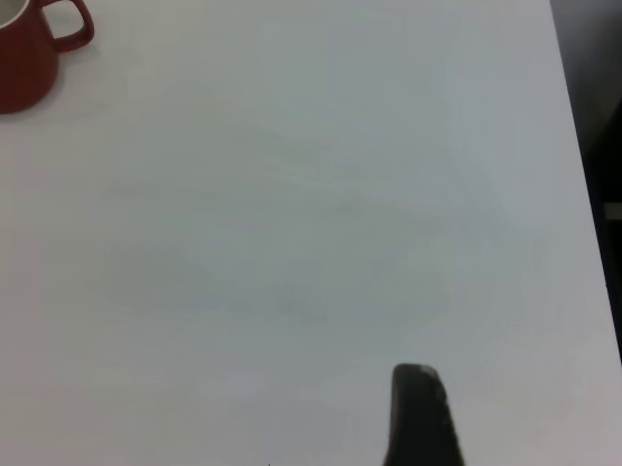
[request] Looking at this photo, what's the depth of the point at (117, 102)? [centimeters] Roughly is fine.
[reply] About 57 cm.
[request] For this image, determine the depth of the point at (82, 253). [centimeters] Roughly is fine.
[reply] About 50 cm.
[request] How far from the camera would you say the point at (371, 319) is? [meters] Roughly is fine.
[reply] About 0.50 m.
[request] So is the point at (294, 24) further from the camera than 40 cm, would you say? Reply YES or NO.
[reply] YES.
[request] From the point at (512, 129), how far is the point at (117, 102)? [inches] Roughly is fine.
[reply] About 13 in.
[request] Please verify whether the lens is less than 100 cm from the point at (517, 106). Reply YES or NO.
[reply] YES.
